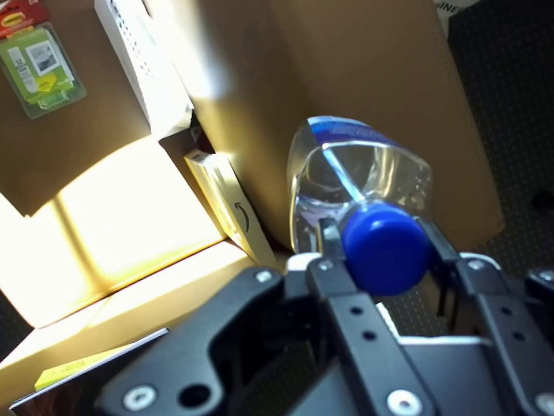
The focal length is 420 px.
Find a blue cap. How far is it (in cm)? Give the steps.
Pixel: (386, 243)
Opposite edges: (364, 206), (406, 290)
Apparent size = √((406 - 364)² + (290 - 206)²) = 94 px
Physical size ≈ 3.3 cm
Depth = focal length × physical size / apparent size = 420 × 3.3 / 94 = 14.7 cm
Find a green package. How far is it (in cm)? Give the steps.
Pixel: (32, 58)
Opposite edges: (12, 84), (66, 56)
Apparent size = √((66 - 12)² + (84 - 56)²) = 61 px
Physical size ≈ 9.3 cm
Depth = focal length × physical size / apparent size = 420 × 9.3 / 61 = 64.0 cm
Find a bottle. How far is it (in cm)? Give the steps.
Pixel: (358, 178)
Opposite edges: (291, 204), (429, 207)
Apparent size = √((429 - 291)² + (207 - 204)²) = 138 px
Physical size ≈ 6.1 cm
Depth = focal length × physical size / apparent size = 420 × 6.1 / 138 = 18.6 cm
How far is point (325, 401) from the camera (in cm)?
8.0
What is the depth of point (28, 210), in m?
0.724
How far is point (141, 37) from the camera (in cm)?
50.1
